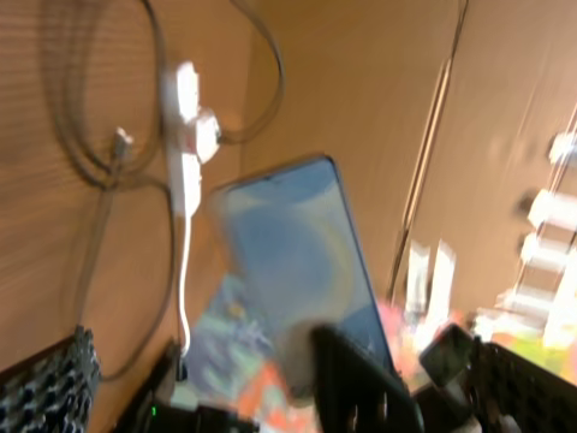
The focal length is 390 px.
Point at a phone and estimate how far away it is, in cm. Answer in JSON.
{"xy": [281, 209], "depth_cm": 23.1}
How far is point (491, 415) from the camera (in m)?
0.09
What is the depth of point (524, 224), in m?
0.94
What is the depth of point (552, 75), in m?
0.83
